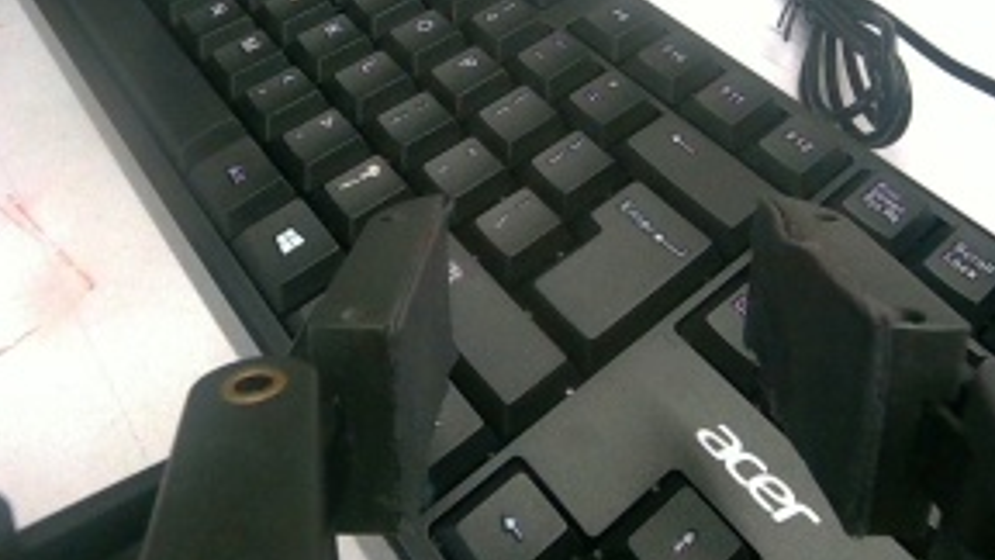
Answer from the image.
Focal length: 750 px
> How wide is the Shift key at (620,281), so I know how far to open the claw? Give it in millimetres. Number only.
20
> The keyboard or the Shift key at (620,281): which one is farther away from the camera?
keyboard
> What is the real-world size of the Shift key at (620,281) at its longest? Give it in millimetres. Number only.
35
